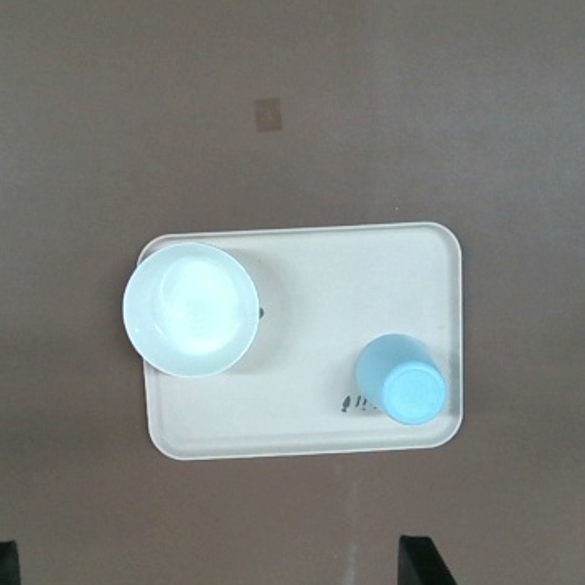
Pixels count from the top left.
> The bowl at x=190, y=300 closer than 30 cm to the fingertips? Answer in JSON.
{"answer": false}
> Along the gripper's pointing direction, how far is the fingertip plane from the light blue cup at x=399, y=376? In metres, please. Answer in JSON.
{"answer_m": 0.357}
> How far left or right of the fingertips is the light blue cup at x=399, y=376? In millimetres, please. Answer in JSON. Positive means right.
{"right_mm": 130}
